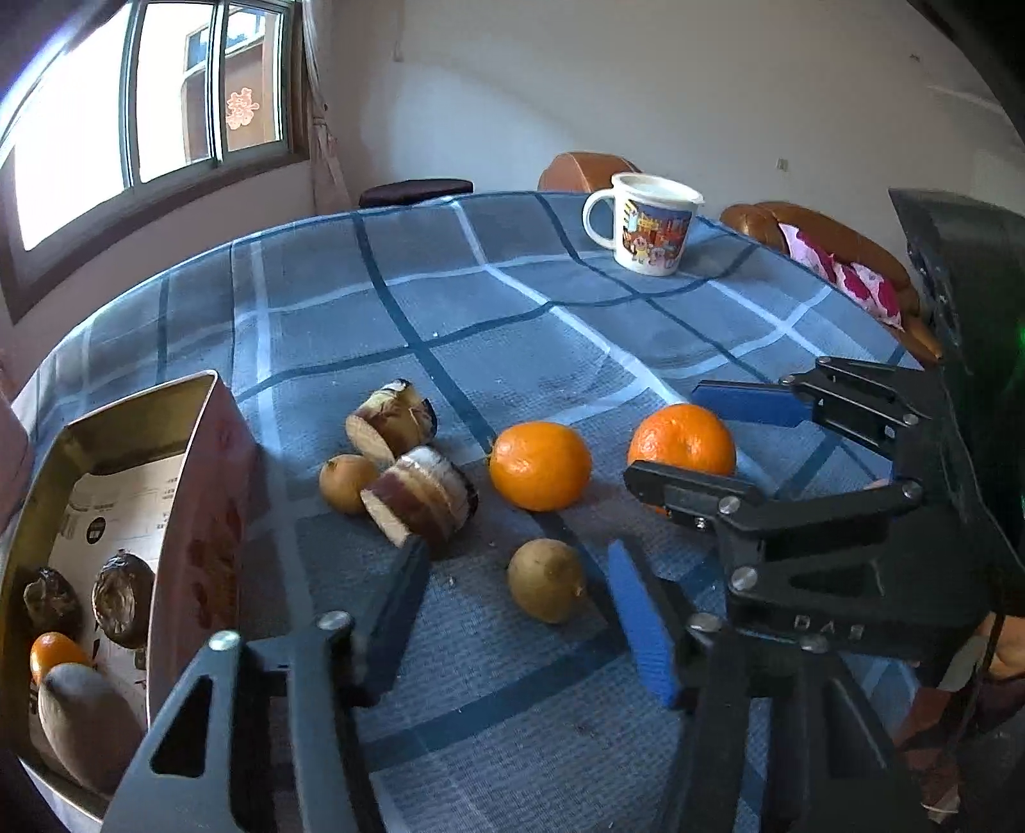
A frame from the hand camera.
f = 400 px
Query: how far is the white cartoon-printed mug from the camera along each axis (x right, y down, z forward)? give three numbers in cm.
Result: (12.6, -21.6, 33.2)
